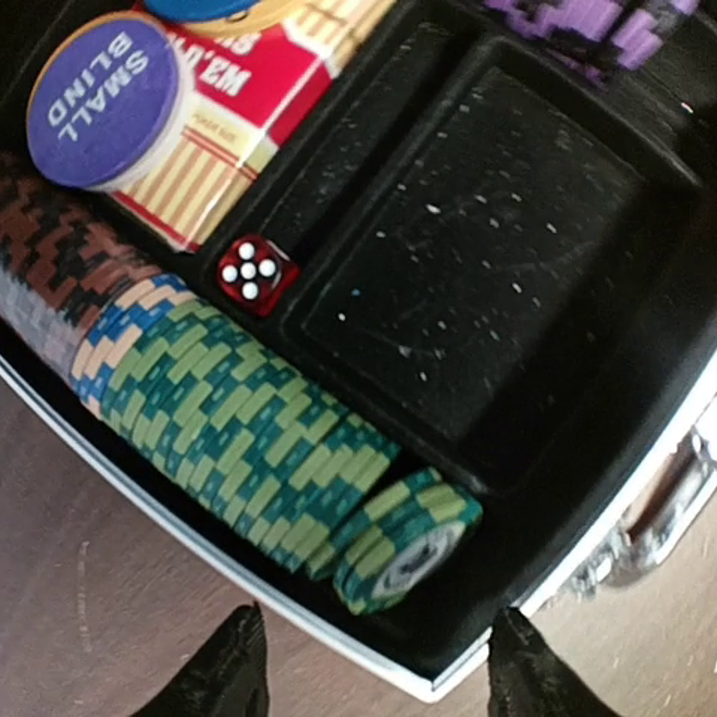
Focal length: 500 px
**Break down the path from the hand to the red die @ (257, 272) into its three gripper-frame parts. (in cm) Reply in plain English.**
To get to the red die @ (257, 272): 2.9 cm left, 6.0 cm up and 5.4 cm forward.

